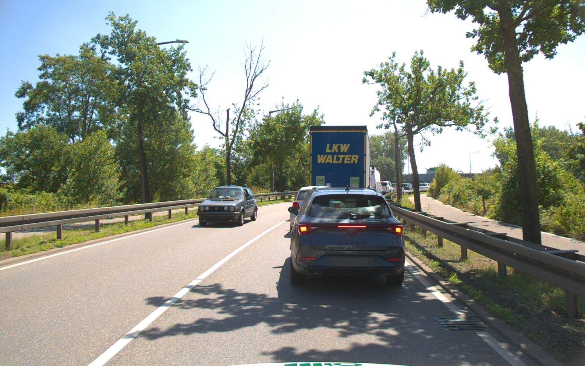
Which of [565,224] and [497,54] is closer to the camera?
[497,54]

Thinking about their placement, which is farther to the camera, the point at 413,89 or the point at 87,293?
the point at 413,89

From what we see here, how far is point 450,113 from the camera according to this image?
17.4 meters

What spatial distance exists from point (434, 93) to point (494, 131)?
3.99 m

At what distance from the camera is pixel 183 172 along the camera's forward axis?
111 feet

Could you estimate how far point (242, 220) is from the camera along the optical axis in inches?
731

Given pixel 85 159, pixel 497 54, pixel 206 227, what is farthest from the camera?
pixel 85 159

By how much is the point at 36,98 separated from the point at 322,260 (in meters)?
42.2

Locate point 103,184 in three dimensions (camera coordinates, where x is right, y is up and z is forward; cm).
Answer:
(-1146, -22, 2907)

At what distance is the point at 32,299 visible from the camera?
6.40 meters

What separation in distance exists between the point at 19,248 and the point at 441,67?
1390 centimetres

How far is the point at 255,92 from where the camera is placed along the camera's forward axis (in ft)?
106

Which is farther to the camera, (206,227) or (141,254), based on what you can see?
(206,227)

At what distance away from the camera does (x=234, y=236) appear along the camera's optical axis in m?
14.6

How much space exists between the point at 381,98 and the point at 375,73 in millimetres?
3038

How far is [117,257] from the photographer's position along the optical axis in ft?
32.9

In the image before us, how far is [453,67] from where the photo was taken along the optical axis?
1635 centimetres

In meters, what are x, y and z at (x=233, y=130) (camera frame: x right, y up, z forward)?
(-4.07, 2.98, 31.30)

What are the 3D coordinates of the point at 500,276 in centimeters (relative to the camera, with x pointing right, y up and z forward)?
(295, -134, 715)

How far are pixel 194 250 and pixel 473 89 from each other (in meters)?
13.1

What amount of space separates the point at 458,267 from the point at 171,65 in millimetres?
13903

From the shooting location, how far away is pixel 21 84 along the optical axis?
42860 mm

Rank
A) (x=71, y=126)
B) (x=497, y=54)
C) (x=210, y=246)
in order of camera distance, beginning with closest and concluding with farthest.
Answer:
1. (x=497, y=54)
2. (x=210, y=246)
3. (x=71, y=126)
